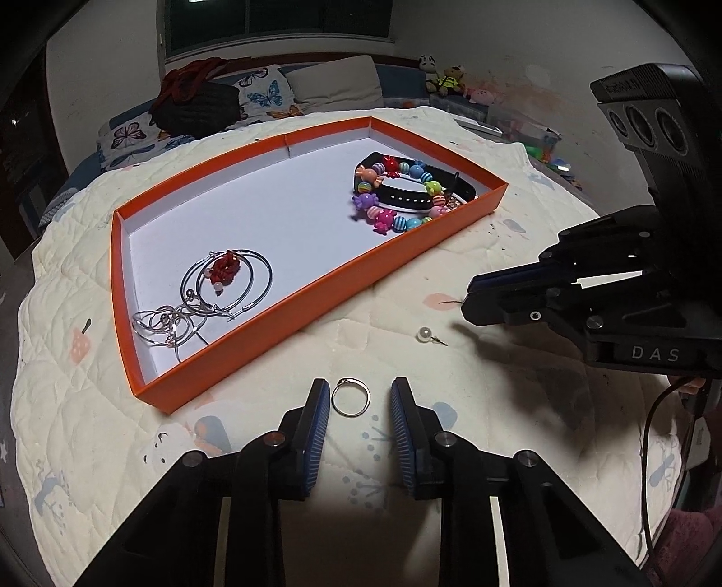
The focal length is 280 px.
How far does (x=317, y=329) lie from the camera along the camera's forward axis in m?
0.14

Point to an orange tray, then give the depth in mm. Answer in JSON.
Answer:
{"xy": [312, 297], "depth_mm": 128}

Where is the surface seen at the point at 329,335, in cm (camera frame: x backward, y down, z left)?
(-14.4, 1.1, 1.7)

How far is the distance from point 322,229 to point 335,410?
12.3cm

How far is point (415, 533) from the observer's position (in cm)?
8.6

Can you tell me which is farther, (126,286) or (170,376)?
(126,286)

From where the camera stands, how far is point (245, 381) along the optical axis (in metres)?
0.12

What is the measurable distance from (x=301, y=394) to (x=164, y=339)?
89 mm

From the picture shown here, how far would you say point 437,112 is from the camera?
1.427 feet

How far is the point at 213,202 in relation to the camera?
20.1cm

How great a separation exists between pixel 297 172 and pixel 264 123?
203 mm

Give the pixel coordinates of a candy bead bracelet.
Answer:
[392, 193]

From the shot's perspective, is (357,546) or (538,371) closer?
(357,546)

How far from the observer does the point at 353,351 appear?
0.14 metres

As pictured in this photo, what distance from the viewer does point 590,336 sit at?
73 millimetres

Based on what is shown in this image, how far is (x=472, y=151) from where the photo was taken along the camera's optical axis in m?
0.32

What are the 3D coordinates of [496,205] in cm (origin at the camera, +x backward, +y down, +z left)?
(-21.8, -9.9, -12.3)

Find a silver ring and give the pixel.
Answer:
(351,396)

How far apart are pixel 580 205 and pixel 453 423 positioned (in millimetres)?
395

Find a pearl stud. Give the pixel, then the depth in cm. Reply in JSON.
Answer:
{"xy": [427, 335], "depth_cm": 14.4}

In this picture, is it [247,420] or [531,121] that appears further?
[531,121]
